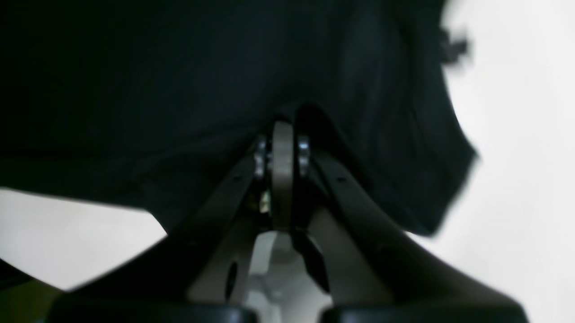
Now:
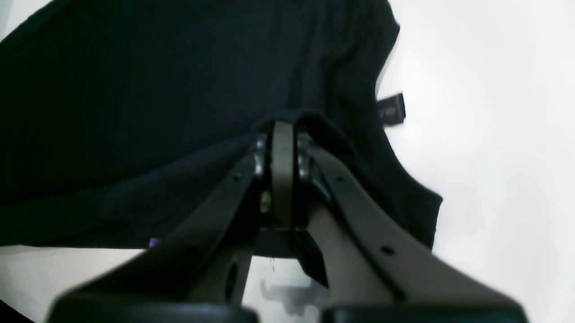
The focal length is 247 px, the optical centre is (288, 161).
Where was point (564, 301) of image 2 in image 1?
[535, 269]
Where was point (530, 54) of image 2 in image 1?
[570, 39]
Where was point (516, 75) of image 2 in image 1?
[554, 56]
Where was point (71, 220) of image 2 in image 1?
[31, 120]
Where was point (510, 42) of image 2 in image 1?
[557, 22]
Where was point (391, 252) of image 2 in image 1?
on the gripper
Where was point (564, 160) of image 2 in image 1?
[570, 146]
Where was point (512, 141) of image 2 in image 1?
[533, 120]
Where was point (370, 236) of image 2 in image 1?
on the gripper
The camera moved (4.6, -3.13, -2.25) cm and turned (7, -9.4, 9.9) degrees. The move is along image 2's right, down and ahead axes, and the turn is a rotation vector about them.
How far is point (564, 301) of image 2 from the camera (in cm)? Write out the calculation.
Same point in image 1: (535, 269)
Lens distortion: too large to triangulate
Depth by eye: about 17.7 cm
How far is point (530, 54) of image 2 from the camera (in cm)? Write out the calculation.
Same point in image 1: (570, 39)
Lens distortion: too large to triangulate
Depth by eye: about 18.3 cm
